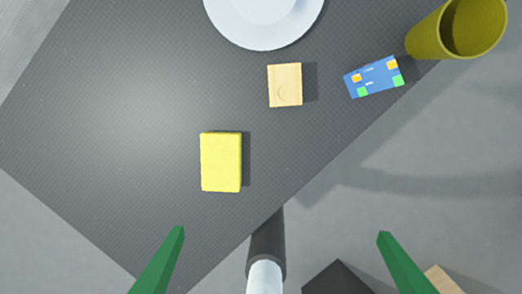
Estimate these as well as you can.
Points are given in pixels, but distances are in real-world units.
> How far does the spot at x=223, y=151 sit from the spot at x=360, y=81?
about 27.1 cm
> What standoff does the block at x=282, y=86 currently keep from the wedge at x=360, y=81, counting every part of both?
about 7.9 cm
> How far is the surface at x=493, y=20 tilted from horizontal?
about 83°
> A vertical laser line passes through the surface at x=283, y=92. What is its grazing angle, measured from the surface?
about 89°
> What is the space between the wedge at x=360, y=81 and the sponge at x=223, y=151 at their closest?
about 21.5 cm
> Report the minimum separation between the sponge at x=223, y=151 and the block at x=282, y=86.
about 7.9 cm
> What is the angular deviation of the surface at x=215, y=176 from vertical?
about 90°
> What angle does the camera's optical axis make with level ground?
about 77°
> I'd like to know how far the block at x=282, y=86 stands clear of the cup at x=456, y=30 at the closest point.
about 17.9 cm
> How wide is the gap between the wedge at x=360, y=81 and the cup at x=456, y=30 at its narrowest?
about 4.9 cm
